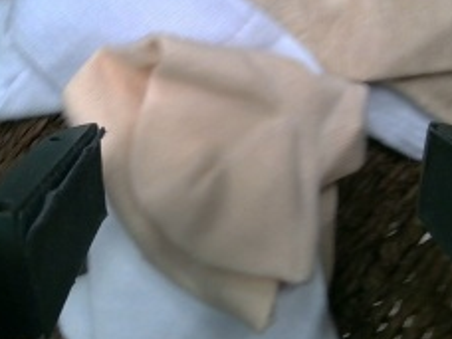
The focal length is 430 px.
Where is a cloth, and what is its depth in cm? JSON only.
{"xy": [232, 145], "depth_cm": 12.5}
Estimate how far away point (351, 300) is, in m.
0.163
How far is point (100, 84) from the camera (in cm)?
12.3
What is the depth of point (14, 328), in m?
0.067
